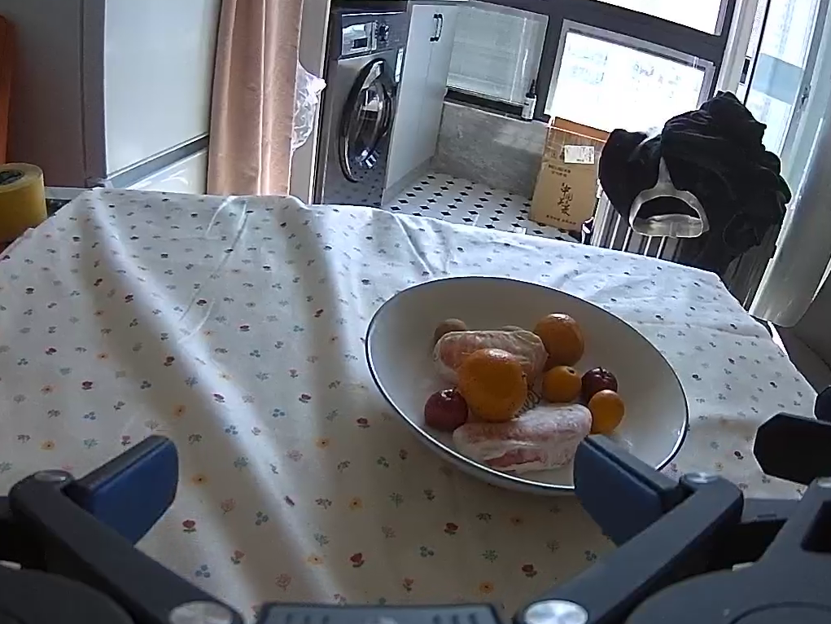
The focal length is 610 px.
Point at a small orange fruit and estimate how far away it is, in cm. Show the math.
Position in the image: (492, 380)
Opposite edges: (492, 349), (492, 421)
Size in pixels = 421 - 349 = 72 px
Real size ≈ 4.1 cm
Depth = focal length · real size / size in pixels = 610 · 4.1 / 72 = 34.7 cm
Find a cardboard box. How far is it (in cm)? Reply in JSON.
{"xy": [564, 199], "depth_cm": 247.3}
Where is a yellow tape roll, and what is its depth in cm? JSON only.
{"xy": [3, 195], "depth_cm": 45.9}
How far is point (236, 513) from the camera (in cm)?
27.9
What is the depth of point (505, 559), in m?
0.28
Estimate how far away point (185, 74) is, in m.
1.11
